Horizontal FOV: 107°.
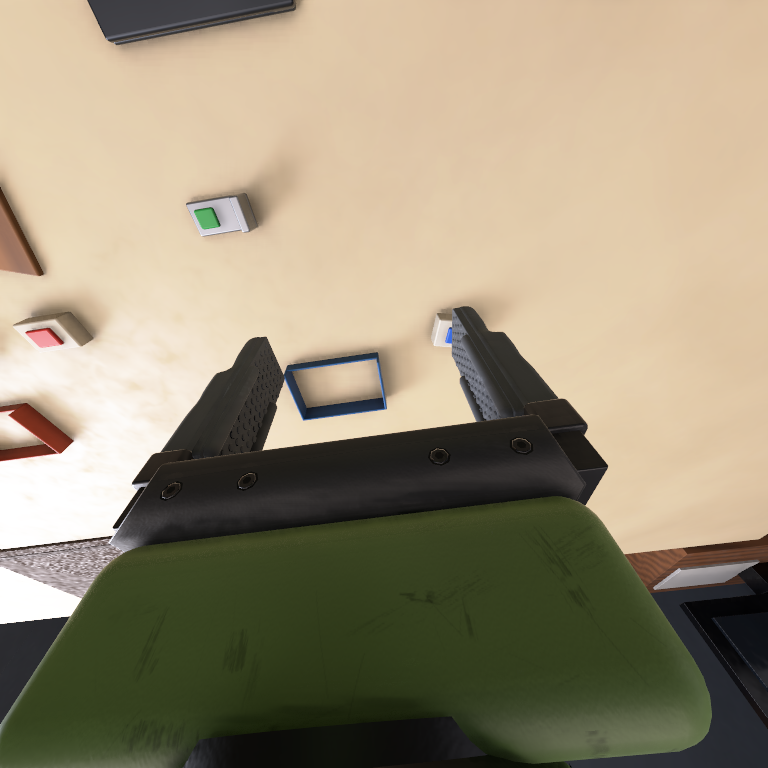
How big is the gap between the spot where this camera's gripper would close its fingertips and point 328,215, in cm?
18.6

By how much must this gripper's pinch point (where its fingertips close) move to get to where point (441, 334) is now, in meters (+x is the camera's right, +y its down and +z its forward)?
(0.078, -0.037, 0.178)

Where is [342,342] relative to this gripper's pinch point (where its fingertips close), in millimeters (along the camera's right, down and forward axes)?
(-40, -31, 200)

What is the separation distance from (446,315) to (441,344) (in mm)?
34

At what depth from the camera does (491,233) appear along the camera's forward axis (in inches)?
11.22

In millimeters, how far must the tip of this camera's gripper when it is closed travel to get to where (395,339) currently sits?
206

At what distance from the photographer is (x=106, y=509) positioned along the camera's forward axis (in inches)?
21.55

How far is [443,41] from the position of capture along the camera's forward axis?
20.5 centimetres

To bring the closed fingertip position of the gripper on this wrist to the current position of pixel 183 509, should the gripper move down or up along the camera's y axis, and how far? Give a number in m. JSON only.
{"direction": "down", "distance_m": 0.047}

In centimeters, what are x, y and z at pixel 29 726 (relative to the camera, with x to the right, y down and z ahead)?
(-4.6, 4.5, 3.7)

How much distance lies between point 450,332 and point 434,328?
2.3 centimetres

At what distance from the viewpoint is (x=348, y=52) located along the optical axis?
20.6 cm

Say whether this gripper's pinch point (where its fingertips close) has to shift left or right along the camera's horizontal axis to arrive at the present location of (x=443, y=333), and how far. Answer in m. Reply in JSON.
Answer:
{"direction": "right", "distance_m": 0.081}

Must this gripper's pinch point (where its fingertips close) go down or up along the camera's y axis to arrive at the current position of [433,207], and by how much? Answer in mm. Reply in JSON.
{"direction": "up", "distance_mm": 147}

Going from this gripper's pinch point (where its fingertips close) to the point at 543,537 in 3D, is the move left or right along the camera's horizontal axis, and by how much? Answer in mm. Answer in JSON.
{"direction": "right", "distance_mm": 37}

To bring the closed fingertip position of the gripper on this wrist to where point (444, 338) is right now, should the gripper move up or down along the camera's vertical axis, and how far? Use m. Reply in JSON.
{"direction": "up", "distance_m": 0.033}

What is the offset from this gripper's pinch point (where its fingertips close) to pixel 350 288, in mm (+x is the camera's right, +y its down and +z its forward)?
(-26, -85, 160)

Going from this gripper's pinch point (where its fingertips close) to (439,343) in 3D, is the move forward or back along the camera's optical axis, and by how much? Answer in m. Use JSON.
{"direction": "forward", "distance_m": 0.185}

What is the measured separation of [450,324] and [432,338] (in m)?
0.03

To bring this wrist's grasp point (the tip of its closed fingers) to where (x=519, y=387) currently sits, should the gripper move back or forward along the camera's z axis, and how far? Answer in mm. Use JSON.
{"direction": "back", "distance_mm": 63}
